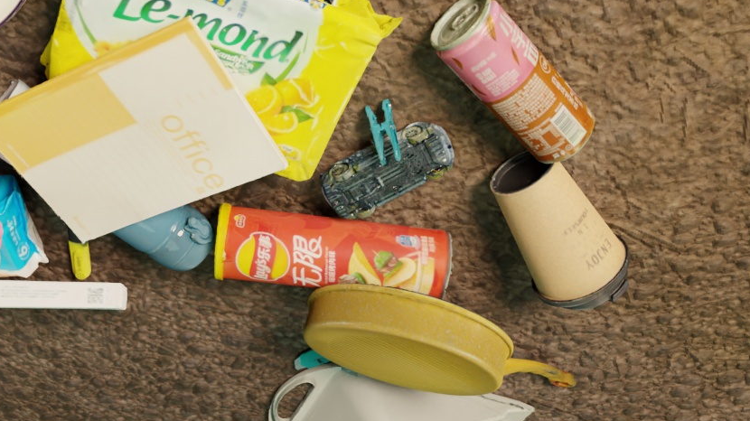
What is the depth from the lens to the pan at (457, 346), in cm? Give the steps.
Edge pixels: (307, 315), (576, 382)
Actual size across the line of sight ~ 27.7 cm
Size in pixels = sqrt((576 - 307)**2 + (382 - 315)**2) = 277 px
Focal length ~ 830 px
Distance = focal length * actual size / size in pixels = 830 * 27.7 / 277 = 83.0 cm
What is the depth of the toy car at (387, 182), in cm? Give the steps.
Edge pixels: (327, 202), (450, 138)
Actual size across the line of sight ~ 12.1 cm
Size in pixels = sqrt((450 - 327)**2 + (202 - 138)**2) = 139 px
Distance = focal length * actual size / size in pixels = 830 * 12.1 / 139 = 72.3 cm
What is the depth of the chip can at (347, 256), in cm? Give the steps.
Edge pixels: (215, 241), (452, 263)
Actual size across the line of sight ~ 22.3 cm
Size in pixels = sqrt((452 - 215)**2 + (263 - 241)**2) = 238 px
Distance = focal length * actual size / size in pixels = 830 * 22.3 / 238 = 77.8 cm
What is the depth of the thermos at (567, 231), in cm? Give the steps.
Edge pixels: (522, 152), (590, 309)
Actual size across the line of sight ~ 15.3 cm
Size in pixels = sqrt((590 - 522)**2 + (309 - 152)**2) = 171 px
Distance = focal length * actual size / size in pixels = 830 * 15.3 / 171 = 74.3 cm
